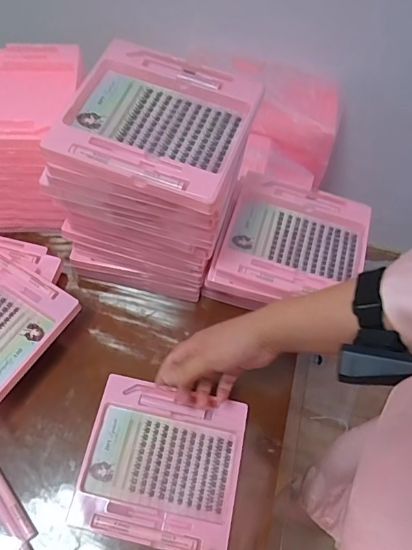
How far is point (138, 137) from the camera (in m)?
0.483
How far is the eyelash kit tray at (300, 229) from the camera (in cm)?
62.8
